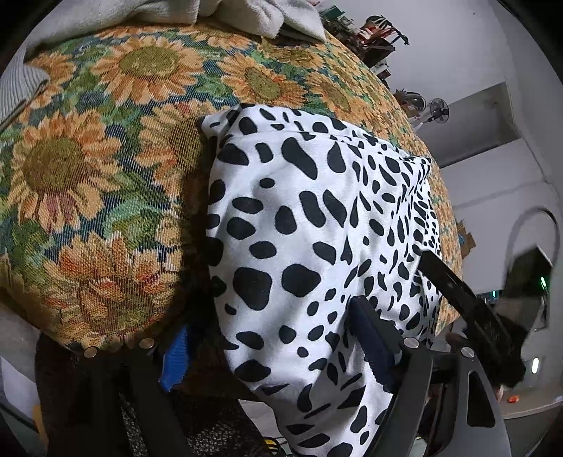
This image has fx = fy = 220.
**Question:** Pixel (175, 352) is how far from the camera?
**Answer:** 2.5 inches

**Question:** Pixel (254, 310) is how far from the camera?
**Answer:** 2.9 inches

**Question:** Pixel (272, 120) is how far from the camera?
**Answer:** 3.6 inches

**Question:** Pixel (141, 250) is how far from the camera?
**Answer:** 3.1 inches

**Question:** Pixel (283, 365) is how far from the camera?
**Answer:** 2.9 inches

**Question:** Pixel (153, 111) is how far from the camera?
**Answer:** 3.4 inches

